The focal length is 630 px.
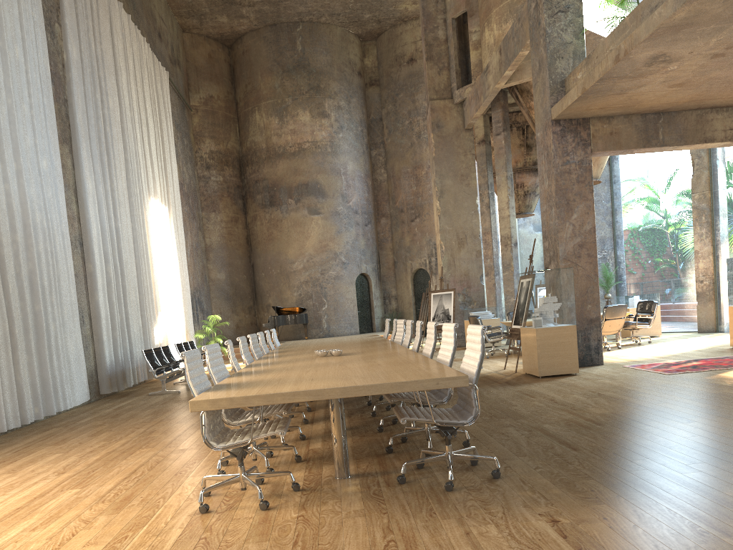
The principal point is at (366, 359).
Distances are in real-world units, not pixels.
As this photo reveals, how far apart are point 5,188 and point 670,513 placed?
28.9 feet

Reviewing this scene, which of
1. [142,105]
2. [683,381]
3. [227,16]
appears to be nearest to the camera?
[683,381]

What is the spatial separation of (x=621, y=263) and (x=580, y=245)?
21173mm

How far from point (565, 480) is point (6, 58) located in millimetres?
9196

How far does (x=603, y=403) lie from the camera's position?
661cm

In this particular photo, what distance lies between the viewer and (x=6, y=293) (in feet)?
26.8

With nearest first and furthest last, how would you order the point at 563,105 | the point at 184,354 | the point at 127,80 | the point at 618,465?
the point at 184,354 → the point at 618,465 → the point at 563,105 → the point at 127,80

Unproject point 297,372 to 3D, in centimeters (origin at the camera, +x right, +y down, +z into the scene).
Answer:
(-52, 10, 475)

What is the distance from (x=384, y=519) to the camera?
3554mm

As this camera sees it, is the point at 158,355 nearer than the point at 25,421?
No

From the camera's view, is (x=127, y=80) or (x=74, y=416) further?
(x=127, y=80)

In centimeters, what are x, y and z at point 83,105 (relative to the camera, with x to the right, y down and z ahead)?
(-518, -465, 1151)

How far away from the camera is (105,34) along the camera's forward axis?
13.2 metres

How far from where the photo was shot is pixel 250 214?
23991mm

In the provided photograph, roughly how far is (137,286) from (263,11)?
12.8 m

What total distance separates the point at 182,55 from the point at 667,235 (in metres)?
24.9

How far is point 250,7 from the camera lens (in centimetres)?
2097

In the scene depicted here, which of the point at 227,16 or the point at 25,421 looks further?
the point at 227,16

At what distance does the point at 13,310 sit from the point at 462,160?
38.9 feet

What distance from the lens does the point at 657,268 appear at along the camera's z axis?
33.4 m

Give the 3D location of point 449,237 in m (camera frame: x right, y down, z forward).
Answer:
(2.21, -3.25, 16.67)

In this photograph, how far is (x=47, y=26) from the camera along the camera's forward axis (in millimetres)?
10655

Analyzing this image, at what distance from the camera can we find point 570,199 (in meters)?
9.79
